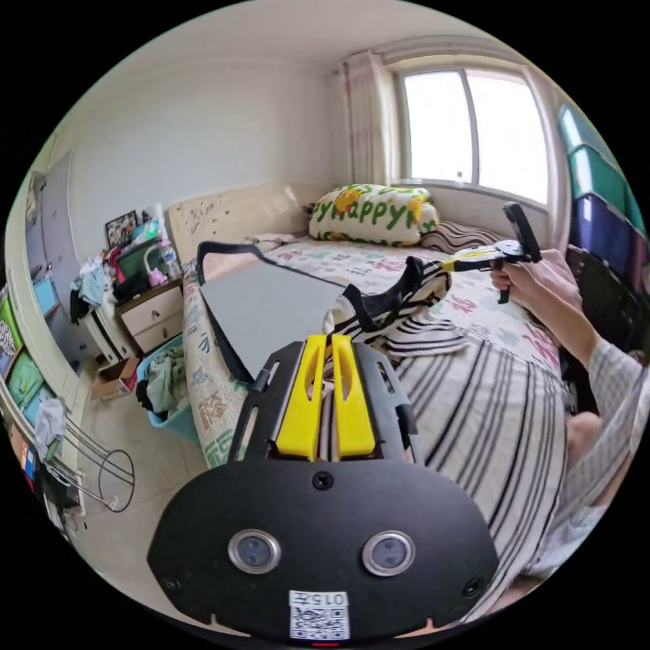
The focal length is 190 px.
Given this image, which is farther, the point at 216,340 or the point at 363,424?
the point at 216,340

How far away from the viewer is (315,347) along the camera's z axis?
4.33 inches

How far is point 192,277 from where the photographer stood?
44.23 inches

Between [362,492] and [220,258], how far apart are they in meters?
1.429

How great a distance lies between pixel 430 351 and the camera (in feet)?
1.332

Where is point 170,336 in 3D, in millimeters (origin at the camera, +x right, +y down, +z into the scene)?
(-1248, 48, 1196)

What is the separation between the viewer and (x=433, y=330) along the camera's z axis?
46.9 cm

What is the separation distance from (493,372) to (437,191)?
1747 mm

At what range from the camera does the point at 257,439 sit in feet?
0.201

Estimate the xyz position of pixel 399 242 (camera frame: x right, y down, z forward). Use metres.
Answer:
(0.546, -0.674, 1.304)

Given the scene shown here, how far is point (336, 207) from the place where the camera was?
4.590 ft

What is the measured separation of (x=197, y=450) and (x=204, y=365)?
585 millimetres

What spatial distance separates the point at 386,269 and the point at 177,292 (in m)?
1.433

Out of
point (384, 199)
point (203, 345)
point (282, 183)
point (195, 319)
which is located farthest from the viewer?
point (282, 183)

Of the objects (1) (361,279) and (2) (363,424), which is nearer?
(2) (363,424)

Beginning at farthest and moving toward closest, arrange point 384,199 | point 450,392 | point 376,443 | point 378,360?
point 384,199 → point 450,392 → point 378,360 → point 376,443

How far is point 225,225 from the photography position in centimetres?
149.6

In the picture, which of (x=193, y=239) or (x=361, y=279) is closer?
(x=361, y=279)

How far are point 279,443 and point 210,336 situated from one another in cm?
64.2

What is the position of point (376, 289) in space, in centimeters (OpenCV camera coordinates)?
(18.9, -16.2, 71.9)

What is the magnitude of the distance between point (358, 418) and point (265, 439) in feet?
0.121

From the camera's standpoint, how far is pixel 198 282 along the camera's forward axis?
3.458 feet

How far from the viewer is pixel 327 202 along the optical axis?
1.429 metres
